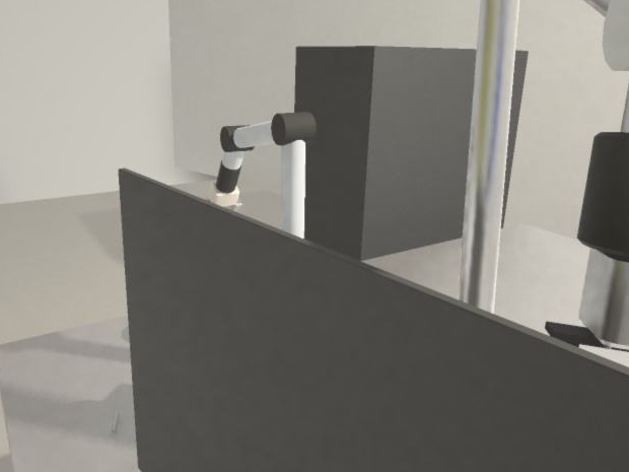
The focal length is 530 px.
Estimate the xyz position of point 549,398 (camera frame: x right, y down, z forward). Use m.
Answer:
(0.100, 0.069, 0.239)

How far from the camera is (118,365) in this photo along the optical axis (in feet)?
3.486

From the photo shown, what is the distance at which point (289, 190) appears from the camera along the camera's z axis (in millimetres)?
914

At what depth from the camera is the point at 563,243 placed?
190.8 cm

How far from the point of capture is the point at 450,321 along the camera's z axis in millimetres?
268

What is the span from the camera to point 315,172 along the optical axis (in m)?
2.095

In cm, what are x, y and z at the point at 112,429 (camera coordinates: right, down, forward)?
(-33.7, 32.1, 88.0)

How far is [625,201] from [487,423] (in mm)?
166

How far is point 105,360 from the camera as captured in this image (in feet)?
3.532

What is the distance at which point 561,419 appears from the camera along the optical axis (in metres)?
0.237

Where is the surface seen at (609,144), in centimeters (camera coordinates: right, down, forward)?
(18.2, -5.7, 34.1)

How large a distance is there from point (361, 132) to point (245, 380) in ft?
4.916

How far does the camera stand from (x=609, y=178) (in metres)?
0.341

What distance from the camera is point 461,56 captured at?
1.943 meters

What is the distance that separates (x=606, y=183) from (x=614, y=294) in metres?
0.069
